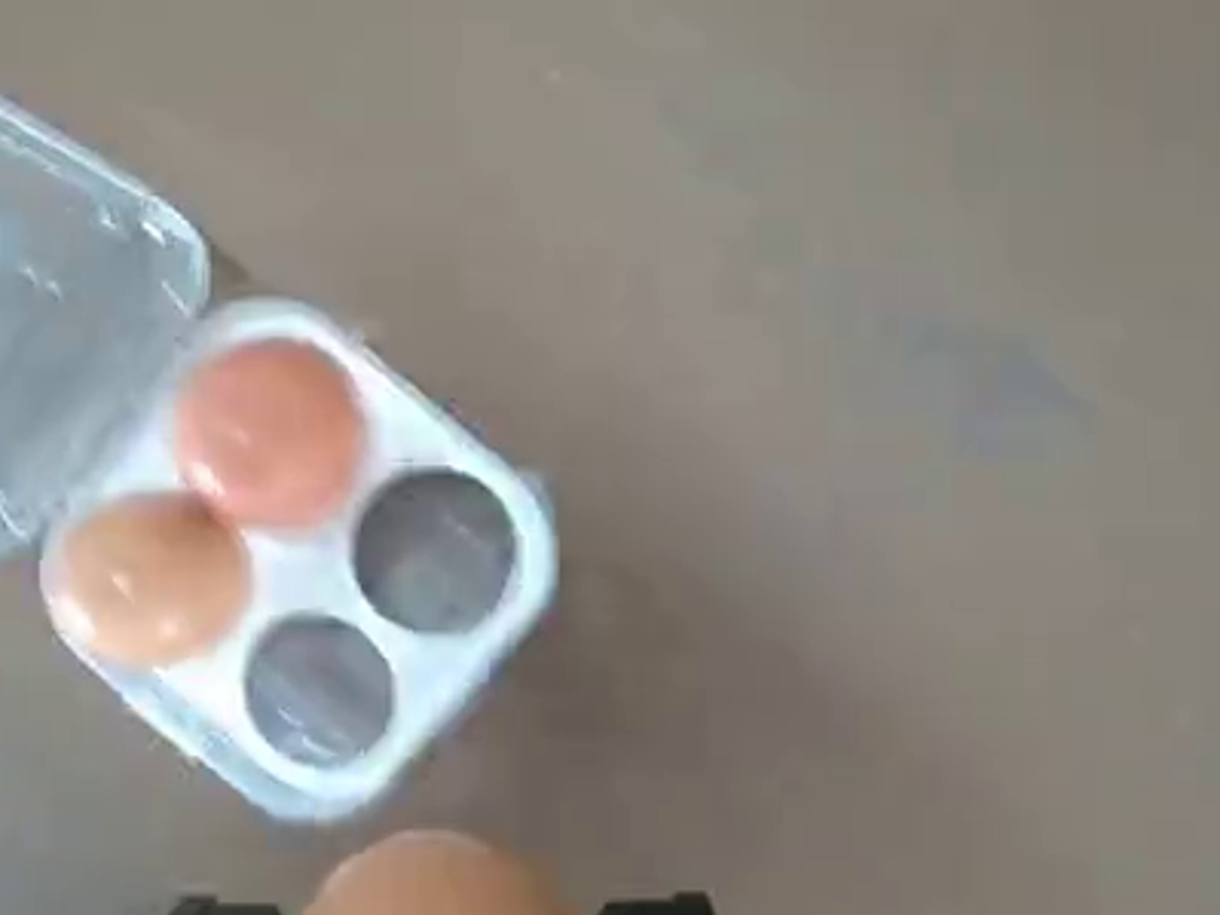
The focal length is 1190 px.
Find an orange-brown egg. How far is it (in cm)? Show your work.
Position in the image: (148, 576)
Edge pixels: (110, 502), (186, 655)
Size in the image = √((186 - 110)² + (655 - 502)²) = 171 px
Real size ≈ 3.9 cm
Distance from the camera = focal length × real size / size in the image = 1190 × 3.9 / 171 = 27.1 cm
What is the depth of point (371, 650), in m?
0.29
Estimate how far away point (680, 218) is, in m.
0.29
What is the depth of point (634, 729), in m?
0.31
